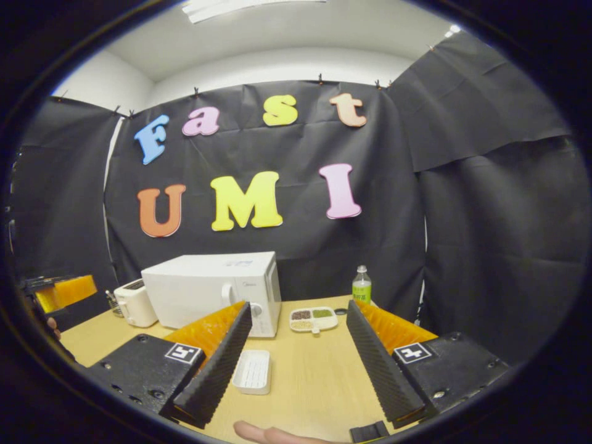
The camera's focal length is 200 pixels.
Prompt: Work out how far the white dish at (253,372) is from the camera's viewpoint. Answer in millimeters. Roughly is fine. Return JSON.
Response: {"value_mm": 295}

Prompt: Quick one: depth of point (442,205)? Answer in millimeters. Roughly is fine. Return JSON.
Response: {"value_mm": 712}

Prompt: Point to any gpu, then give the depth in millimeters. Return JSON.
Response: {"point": null, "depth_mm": null}

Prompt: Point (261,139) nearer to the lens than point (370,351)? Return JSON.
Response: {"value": false}

